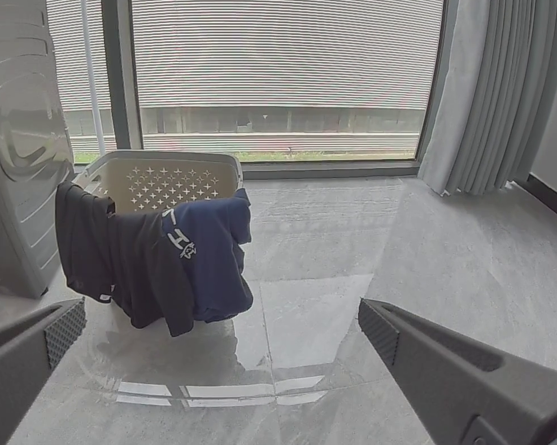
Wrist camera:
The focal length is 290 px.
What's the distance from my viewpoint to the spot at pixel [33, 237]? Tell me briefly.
Its depth is about 61 cm.
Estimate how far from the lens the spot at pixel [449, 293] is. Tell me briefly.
Approximately 89 cm.
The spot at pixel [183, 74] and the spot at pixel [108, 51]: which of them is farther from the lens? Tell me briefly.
The spot at pixel [183, 74] is further away.
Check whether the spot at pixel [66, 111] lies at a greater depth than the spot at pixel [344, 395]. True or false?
True.
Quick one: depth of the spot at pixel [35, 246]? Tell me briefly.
62 cm, roughly.
